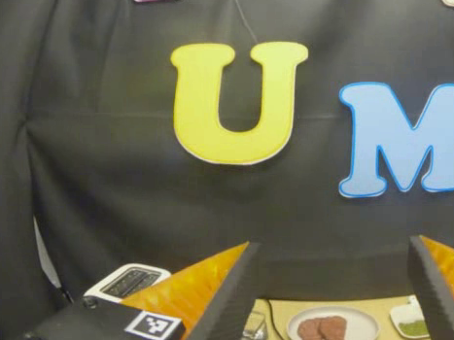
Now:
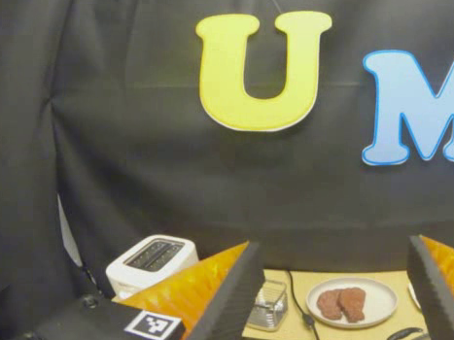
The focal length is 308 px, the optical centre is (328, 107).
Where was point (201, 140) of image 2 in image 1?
[176, 170]
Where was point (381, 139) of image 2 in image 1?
[358, 171]
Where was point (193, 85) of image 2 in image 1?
[168, 115]
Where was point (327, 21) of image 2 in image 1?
[303, 53]
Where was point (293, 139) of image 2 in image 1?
[268, 172]
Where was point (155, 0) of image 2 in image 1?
[131, 25]
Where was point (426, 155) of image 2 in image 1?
[404, 187]
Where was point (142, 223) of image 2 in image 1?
[118, 251]
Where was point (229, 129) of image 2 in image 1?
[204, 162]
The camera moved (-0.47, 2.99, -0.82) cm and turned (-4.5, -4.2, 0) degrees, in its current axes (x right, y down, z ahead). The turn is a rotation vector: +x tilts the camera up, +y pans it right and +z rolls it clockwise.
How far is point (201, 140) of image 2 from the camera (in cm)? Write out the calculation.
In image 1: (176, 170)
Lens distortion: too large to triangulate
Depth ≈ 73.9 cm
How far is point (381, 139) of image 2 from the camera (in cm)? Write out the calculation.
In image 1: (358, 171)
Lens distortion: too large to triangulate
Depth ≈ 75.1 cm
